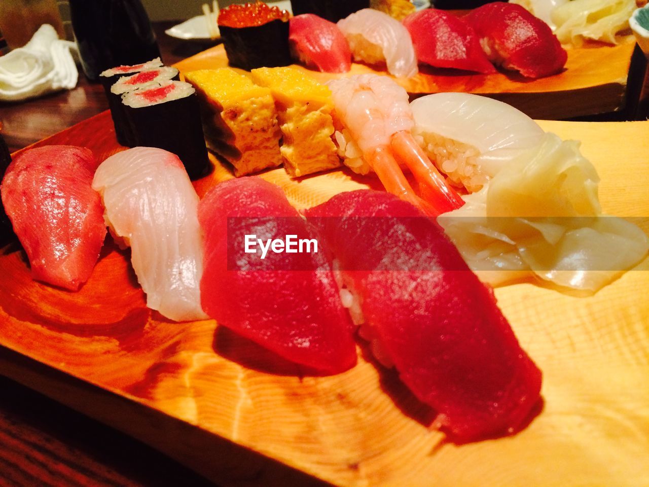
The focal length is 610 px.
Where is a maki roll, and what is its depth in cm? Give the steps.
Location: (169, 122)
Opposite edges: (140, 88), (208, 171)
Size in the image = sqrt((208 - 140)^2 + (171 - 88)^2) = 107 px
Actual size: about 4.0 cm
Distance from the camera = focal length * actual size / size in the image = 610 * 4.0 / 107 = 22.8 cm
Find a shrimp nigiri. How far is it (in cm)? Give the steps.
Location: (387, 140)
Opposite edges: (342, 79), (439, 213)
Size in the image = sqrt((439 - 342)^2 + (213 - 79)^2) = 165 px
Actual size: about 6.0 cm
Distance from the camera = focal length * actual size / size in the image = 610 * 6.0 / 165 = 22.2 cm
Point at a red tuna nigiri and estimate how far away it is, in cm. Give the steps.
Location: (430, 313)
Opposite edges: (340, 194), (515, 428)
Size in the image = sqrt((515 - 340)^2 + (428 - 194)^2) = 292 px
Actual size: about 7.0 cm
Distance from the camera = focal length * actual size / size in the image = 610 * 7.0 / 292 = 14.6 cm
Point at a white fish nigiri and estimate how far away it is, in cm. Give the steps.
Location: (155, 227)
Opposite edges: (130, 148), (188, 319)
Size in the image = sqrt((188 - 130)^2 + (319 - 148)^2) = 181 px
Actual size: about 5.6 cm
Distance from the camera = focal length * actual size / size in the image = 610 * 5.6 / 181 = 18.9 cm
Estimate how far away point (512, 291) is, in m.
0.17
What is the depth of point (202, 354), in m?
0.17
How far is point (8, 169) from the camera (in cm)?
21.6
